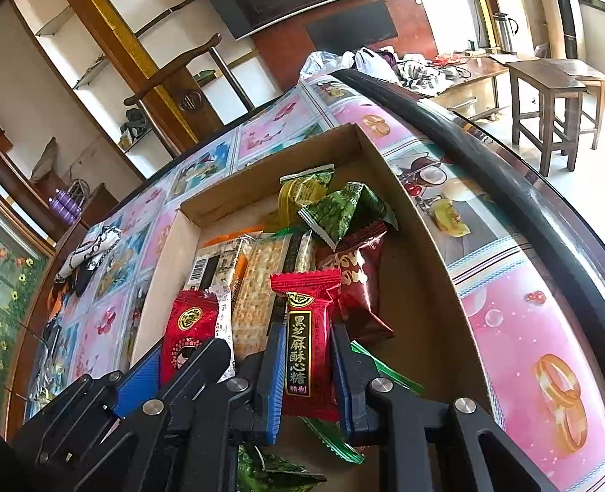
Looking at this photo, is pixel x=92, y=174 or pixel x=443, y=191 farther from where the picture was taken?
Pixel x=92, y=174.
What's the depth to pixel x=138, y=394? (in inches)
3.9 inches.
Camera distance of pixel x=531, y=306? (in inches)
4.1 inches.
